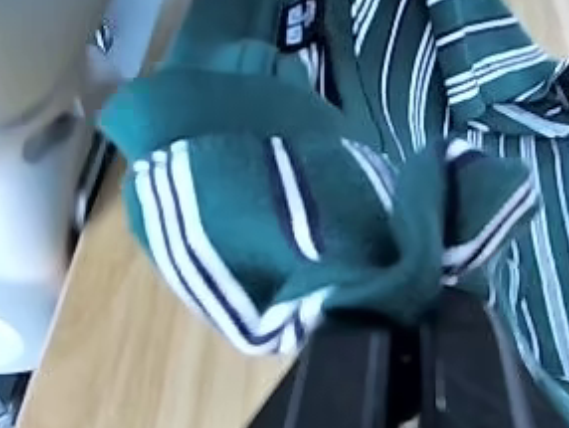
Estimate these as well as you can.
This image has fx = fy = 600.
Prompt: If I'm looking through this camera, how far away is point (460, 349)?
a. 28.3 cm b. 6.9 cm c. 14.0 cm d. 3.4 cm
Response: b. 6.9 cm

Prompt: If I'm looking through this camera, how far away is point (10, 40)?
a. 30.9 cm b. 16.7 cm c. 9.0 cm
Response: b. 16.7 cm

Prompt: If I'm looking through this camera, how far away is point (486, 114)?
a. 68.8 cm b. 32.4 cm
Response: b. 32.4 cm

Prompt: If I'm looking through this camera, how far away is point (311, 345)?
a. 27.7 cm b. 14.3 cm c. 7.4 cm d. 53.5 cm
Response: c. 7.4 cm

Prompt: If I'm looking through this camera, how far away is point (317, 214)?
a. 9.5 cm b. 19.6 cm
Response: a. 9.5 cm

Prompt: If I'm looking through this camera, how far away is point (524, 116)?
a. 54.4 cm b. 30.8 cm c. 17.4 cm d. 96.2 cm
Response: b. 30.8 cm

